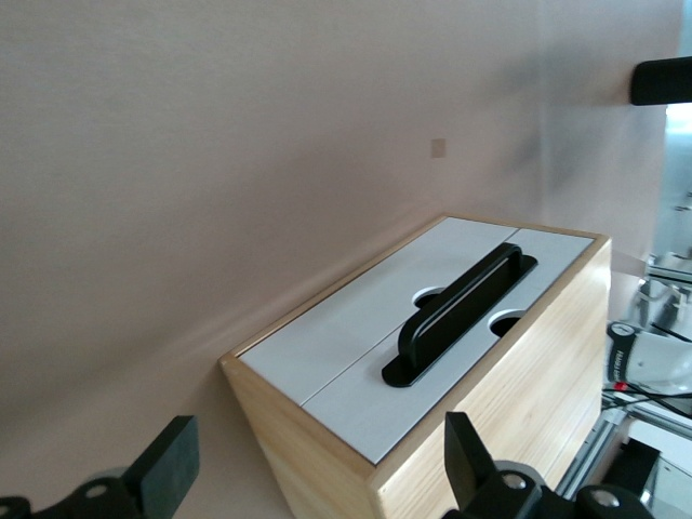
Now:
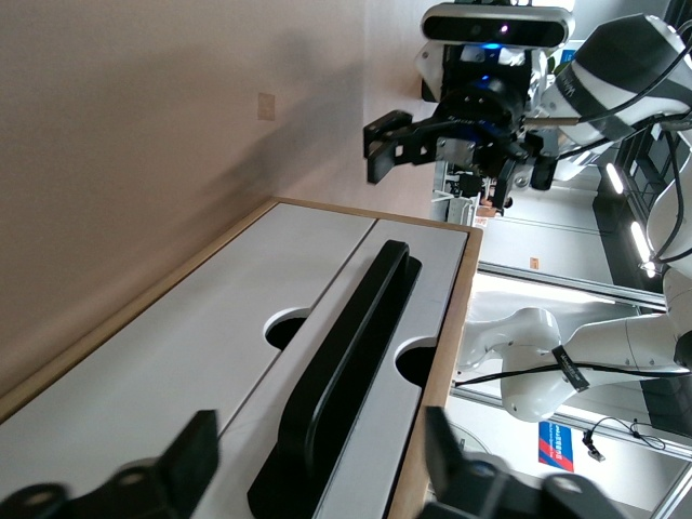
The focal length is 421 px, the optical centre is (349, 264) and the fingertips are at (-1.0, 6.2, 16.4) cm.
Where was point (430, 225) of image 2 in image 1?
[563, 233]
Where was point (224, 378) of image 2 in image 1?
[384, 320]
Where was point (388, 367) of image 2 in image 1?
[483, 324]
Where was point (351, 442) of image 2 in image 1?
[443, 357]
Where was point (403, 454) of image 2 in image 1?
[472, 368]
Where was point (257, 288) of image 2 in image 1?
[416, 273]
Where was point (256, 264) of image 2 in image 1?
[419, 259]
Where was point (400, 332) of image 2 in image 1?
[501, 305]
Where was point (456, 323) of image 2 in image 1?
[544, 303]
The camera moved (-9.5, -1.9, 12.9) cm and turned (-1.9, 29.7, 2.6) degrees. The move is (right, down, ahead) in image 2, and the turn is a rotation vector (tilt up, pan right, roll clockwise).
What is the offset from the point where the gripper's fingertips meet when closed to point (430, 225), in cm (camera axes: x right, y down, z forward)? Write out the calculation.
In image 1: (563, 233)
Lens distortion: small
Without the rotation = (563, 233) rotated by (1.9, -29.7, -2.6) degrees = (327, 219)
Parallax in x = 327 - 430 = -103 px
Pixels from centre = 327 - 349 = -22 px
Depth = (focal length × move right - pixels from centre × move ahead) / parallax = (421 × (-9.5) - (-22) × 12.9) / (-103) = (-3999.5 - (-283.8)) / (-103) = -3715.7 / (-103) = 36.1 cm
Right of the camera = (x - centre x) × depth / focal length = (430 - 349) × 36.1 / 421 = 6.9 cm
Down from the camera = (y - centre y) × depth / focal length = (225 - 264) × 36.1 / 421 = -3.3 cm
From the fingertips = (right, down, depth) - fingertips = (6.9, -3.3, 36.1) - (-1.0, 6.2, 16.4) = (7.9, -9.5, 19.7) cm
Between the fingers? no
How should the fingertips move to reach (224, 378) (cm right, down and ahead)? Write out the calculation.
In image 1: (384, 320)
Lens distortion: small
Without the rotation = (384, 320) rotated by (1.9, -29.7, -2.6) degrees = (156, 314)
Parallax in x = 156 - 224 = -68 px
Pixels from centre = 156 - 349 = -193 px
Depth = (focal length × move right - pixels from centre × move ahead) / parallax = (421 × (-9.5) - (-193) × 12.9) / (-68) = (-3999.5 - (-2489.7)) / (-68) = -1509.8 / (-68) = 22.2 cm
Right of the camera = (x - centre x) × depth / focal length = (224 - 349) × 22.2 / 421 = -6.6 cm
Down from the camera = (y - centre y) × depth / focal length = (378 - 264) × 22.2 / 421 = 6.0 cm
From the fingertips = (right, down, depth) - fingertips = (-6.6, 6.0, 22.2) - (-1.0, 6.2, 16.4) = (-5.6, -0.2, 5.8) cm
Between the fingers? no
